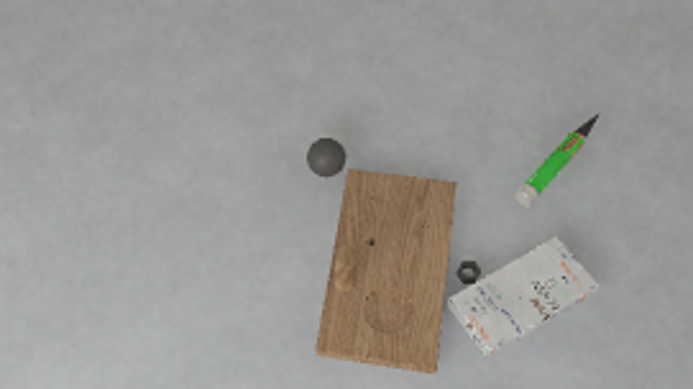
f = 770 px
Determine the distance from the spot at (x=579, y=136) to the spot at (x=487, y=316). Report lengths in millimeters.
226 mm
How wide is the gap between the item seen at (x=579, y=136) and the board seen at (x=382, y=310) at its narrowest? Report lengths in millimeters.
59 mm
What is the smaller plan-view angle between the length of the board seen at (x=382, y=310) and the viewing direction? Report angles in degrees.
8°
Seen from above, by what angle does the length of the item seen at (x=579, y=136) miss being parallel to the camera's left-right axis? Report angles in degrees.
50°
